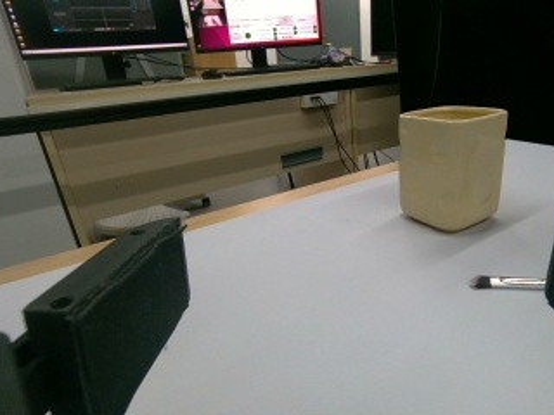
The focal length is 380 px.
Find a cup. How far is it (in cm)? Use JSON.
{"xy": [450, 135], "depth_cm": 32.7}
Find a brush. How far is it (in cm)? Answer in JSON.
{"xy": [482, 280], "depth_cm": 28.6}
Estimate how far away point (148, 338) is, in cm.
7.4
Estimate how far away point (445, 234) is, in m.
0.367
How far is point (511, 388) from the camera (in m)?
0.198
